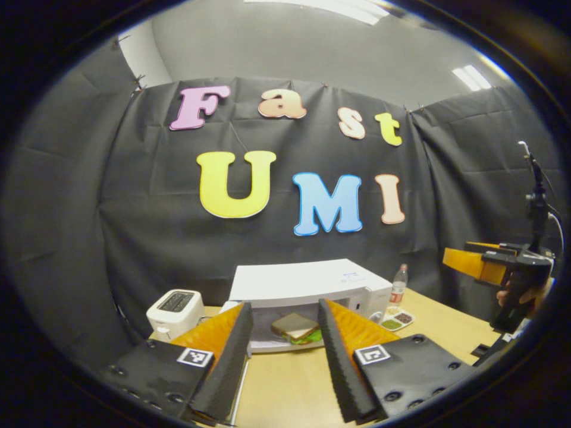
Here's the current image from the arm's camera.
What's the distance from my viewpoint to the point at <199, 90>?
Looks like 75.3 cm.

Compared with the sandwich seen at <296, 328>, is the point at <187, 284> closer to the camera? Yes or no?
no

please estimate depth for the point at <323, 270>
58.1 cm, roughly.

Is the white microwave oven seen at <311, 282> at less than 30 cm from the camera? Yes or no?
no

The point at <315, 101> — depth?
88.4 cm or so.

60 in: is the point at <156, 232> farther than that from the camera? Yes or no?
no

